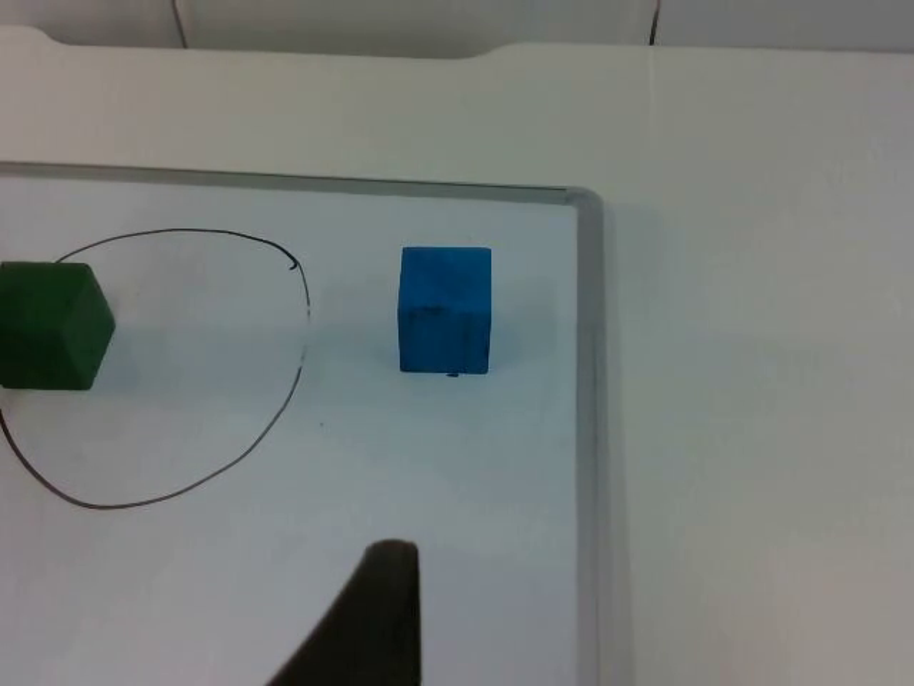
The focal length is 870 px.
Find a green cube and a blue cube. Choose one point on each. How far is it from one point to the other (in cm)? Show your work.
Green cube: at (56, 323), depth ≈ 44.2 cm
Blue cube: at (444, 309), depth ≈ 44.5 cm
Difference across the image ≈ 19.5 cm
Depth difference = 44.5 - 44.2 = 0.3 cm
Straight-line distance = √(difference across the image² + depth difference²) = √(19.5² + 0.3²) = 19.5 cm
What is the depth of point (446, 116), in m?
0.652
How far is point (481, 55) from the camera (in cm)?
75.8
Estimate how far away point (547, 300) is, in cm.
52.0
